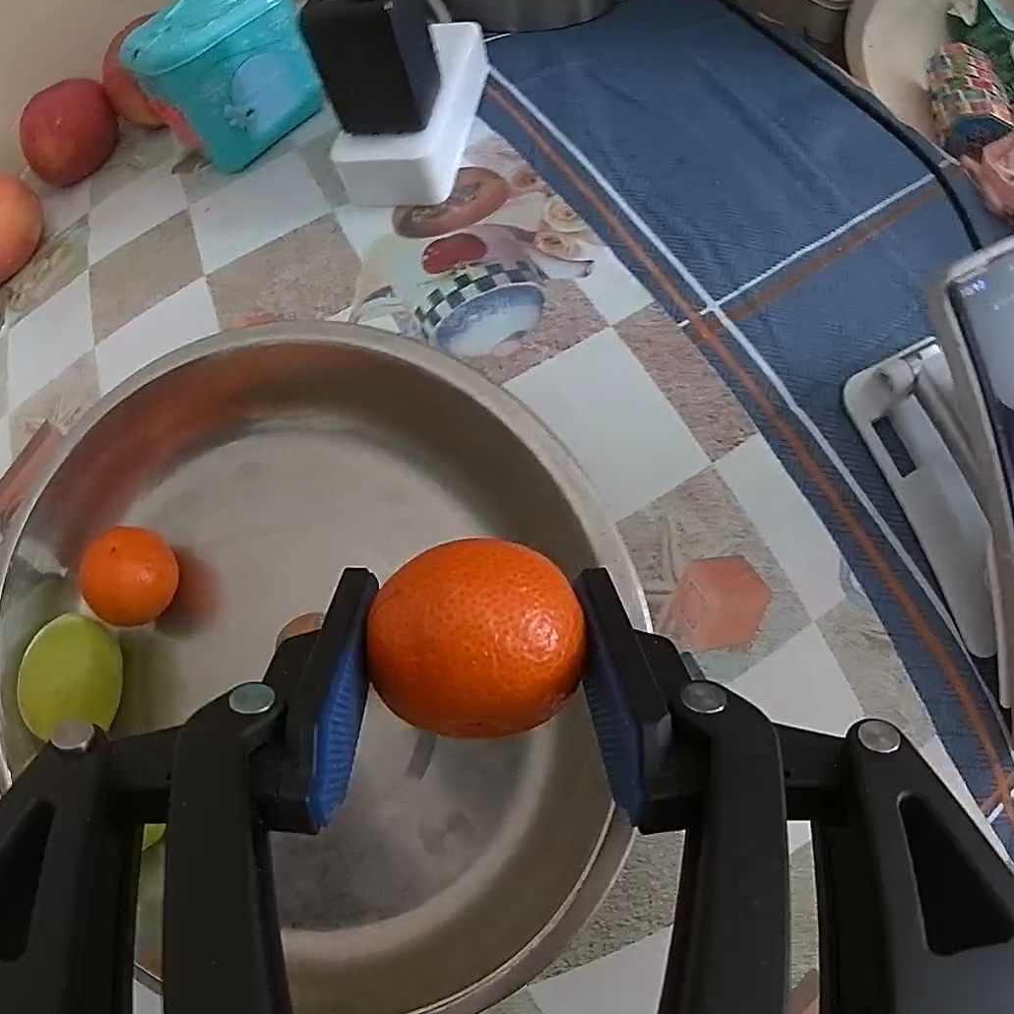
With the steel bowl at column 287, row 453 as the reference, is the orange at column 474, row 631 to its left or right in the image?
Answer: Right.
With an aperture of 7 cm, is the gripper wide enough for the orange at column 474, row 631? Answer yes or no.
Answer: Yes.
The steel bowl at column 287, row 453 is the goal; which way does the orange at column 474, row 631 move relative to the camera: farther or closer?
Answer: Farther.
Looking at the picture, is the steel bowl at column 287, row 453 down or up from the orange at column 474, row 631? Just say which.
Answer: Up.
